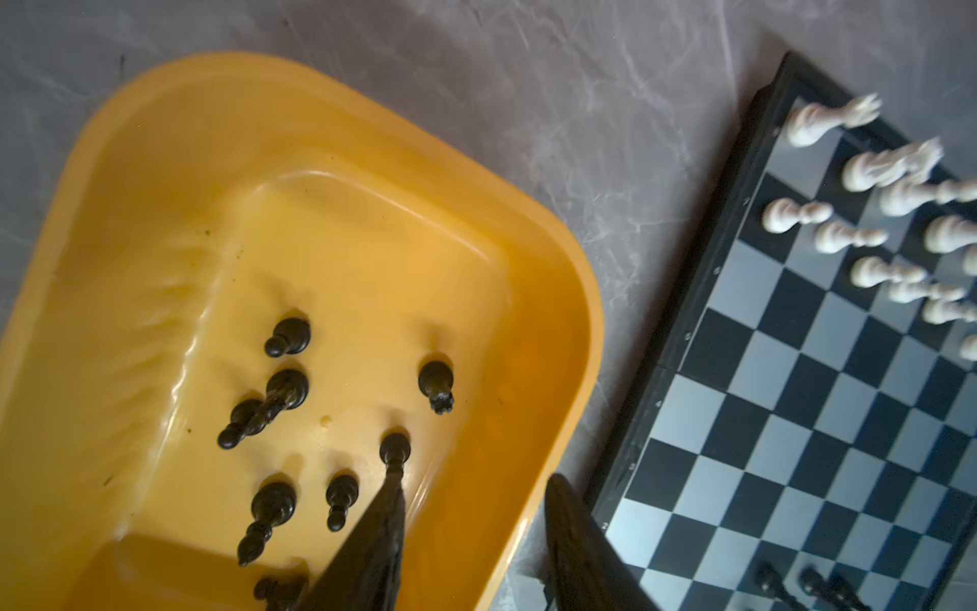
To centre the black pawn located at <273, 505>, which direction would be counterproductive to pan, left or right?
A) right
B) left
A

If only the right half of the picture were blacked out, would the black pawn located at <273, 505> be mostly blacked out too?
A) yes
B) no
B

To centre the chessboard located at <792, 452> in the frame, would a right or left pan of the camera help?
A) left
B) right
B

